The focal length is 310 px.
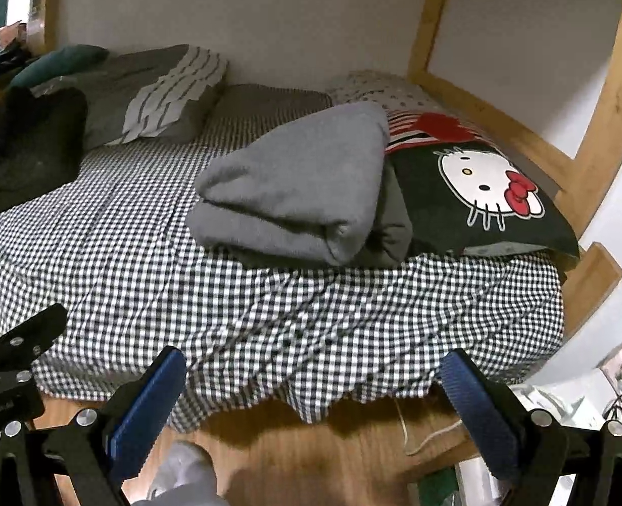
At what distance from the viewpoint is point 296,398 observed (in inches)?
17.16

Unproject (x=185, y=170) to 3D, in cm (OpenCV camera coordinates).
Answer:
(-28.1, -18.7, 64.3)

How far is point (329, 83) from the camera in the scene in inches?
51.51

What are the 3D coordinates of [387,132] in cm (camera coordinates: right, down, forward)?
(13.6, -21.7, 51.9)

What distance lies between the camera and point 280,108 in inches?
40.17

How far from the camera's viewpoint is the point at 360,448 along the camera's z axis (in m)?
0.69

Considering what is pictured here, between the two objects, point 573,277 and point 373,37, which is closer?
point 573,277

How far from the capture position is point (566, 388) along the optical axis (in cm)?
32.6

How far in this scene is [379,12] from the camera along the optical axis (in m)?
1.08

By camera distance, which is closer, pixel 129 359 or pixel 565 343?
pixel 129 359

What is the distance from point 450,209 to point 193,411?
1.840ft

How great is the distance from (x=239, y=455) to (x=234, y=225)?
585mm

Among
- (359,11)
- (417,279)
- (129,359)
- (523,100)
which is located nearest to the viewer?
(129,359)

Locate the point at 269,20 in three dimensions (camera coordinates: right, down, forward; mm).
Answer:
(-185, -1034, 1097)

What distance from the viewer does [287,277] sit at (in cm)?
45.5

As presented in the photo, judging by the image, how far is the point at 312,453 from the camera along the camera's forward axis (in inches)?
26.45

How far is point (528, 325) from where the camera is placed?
484 mm

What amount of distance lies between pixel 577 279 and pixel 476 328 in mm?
303

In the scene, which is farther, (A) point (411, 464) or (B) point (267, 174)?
(A) point (411, 464)

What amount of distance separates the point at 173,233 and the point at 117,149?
1.431ft

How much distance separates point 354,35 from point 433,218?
1144 mm

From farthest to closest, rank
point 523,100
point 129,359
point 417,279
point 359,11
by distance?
point 359,11, point 523,100, point 417,279, point 129,359

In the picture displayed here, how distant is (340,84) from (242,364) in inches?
43.17
